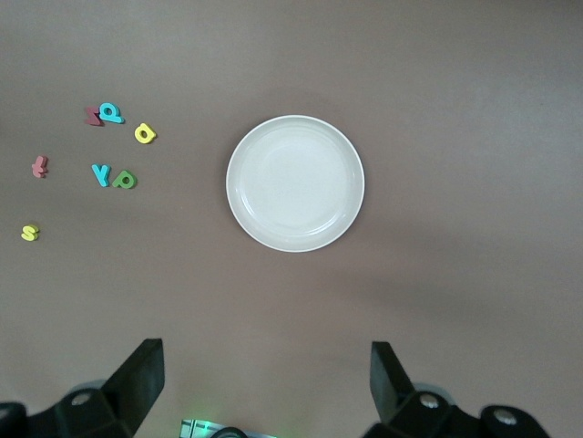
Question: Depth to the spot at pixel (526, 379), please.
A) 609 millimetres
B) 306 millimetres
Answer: A)

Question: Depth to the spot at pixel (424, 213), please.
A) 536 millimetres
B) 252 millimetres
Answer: A)

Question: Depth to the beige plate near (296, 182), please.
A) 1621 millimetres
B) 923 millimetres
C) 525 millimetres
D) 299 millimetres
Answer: C)

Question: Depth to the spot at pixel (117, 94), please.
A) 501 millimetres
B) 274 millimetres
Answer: A)

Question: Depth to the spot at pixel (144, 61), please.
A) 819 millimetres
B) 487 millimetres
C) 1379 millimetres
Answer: B)

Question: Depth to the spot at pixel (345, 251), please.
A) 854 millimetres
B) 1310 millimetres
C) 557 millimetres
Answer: C)

